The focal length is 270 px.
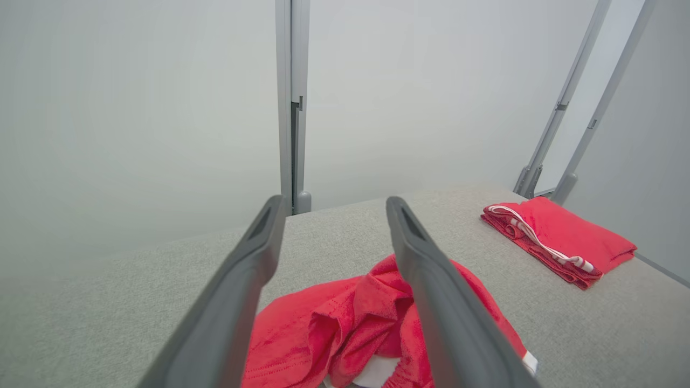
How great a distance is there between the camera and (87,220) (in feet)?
1.761

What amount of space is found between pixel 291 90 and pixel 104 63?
0.338m

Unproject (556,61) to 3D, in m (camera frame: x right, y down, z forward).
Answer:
(0.772, -0.457, 0.924)

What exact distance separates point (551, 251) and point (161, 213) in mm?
747

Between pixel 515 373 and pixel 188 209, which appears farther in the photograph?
pixel 188 209

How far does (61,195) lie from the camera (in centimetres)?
49.7

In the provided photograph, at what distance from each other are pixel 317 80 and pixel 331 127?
12.2 cm

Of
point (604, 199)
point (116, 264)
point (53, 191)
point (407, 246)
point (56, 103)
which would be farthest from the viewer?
point (604, 199)

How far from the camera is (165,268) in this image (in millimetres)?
324

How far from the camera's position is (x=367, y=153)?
2.524ft

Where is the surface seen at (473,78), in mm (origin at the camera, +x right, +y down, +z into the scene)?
(398, -334, 801)

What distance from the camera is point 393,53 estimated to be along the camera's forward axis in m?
0.654

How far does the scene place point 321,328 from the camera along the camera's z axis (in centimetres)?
20.1

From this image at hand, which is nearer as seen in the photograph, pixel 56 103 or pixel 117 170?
pixel 56 103

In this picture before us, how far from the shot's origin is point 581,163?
1.054 metres

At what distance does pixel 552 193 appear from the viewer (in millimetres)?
1200

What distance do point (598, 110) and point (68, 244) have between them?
1.689 metres

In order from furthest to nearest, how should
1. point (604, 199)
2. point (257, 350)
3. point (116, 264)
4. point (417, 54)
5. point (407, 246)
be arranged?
point (604, 199), point (417, 54), point (116, 264), point (257, 350), point (407, 246)

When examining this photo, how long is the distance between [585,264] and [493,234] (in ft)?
0.395

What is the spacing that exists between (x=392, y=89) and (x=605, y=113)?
0.903 meters

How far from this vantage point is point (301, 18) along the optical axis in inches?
20.99

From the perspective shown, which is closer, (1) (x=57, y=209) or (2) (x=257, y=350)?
(2) (x=257, y=350)

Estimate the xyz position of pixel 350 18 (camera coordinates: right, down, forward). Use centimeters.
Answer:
(1.5, -37.3, 57.3)
